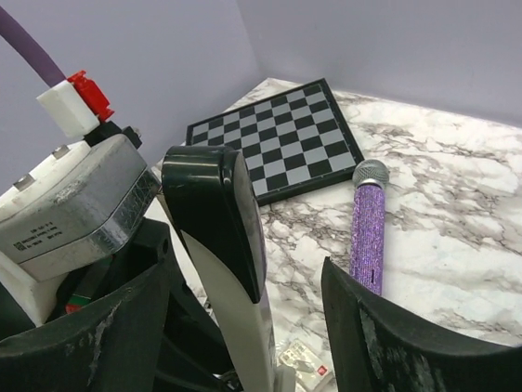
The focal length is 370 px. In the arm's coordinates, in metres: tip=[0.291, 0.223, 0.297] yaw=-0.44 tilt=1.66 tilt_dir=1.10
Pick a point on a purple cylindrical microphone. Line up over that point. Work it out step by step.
Purple cylindrical microphone: at (371, 174)
Where the gripper would land: (244, 273)
Gap right in the picture ~ 0.099 m
Gap up in the picture ~ 0.313 m
Picture right, in the arm's axes = (cos(yaw), sin(yaw)) = (cos(-0.44), sin(-0.44)) = (0.905, -0.426)
Picture up, in the arm's axes = (-sin(yaw), cos(yaw)) = (0.426, 0.905)
Move = gap right * picture right + gap up * picture up = 0.099 * (0.905, -0.426) + 0.313 * (0.426, 0.905) = (0.223, 0.241) m
Target = tip + move = (0.291, 0.223) + (0.223, 0.241) = (0.514, 0.464) m
Length of the move = sqrt(0.223**2 + 0.241**2) = 0.328 m
Lined up before the move (within 0.02 m)? 0.328 >= 0.02, so no
